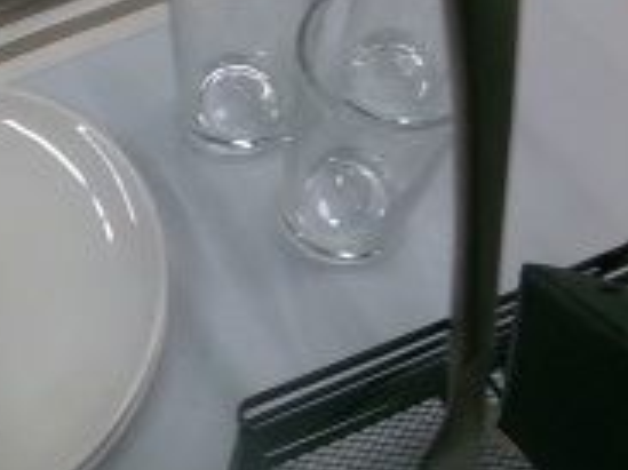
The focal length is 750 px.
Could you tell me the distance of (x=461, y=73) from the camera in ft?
0.484

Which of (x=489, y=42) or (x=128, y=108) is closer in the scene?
(x=489, y=42)

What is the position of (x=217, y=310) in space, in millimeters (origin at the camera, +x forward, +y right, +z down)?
(314, -41, 32)

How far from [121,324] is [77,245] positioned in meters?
0.045

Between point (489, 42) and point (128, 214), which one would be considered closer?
point (489, 42)

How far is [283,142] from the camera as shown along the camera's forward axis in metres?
0.356

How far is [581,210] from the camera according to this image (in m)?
0.360

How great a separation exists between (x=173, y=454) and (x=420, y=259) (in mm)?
135

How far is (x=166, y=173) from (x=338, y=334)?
0.108m

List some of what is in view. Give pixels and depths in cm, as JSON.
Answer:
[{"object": "knife", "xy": [468, 245], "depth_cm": 16.6}]

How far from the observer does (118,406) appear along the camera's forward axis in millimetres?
265

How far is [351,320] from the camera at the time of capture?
320mm

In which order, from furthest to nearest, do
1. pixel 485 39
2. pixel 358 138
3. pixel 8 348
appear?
pixel 8 348 → pixel 358 138 → pixel 485 39

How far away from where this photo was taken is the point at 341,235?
307mm

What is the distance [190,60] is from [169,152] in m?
0.061

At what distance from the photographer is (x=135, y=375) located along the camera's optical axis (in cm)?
27.2

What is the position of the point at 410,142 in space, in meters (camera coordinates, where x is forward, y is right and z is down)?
(0.240, 0.028, -0.028)

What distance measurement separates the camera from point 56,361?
28.2cm
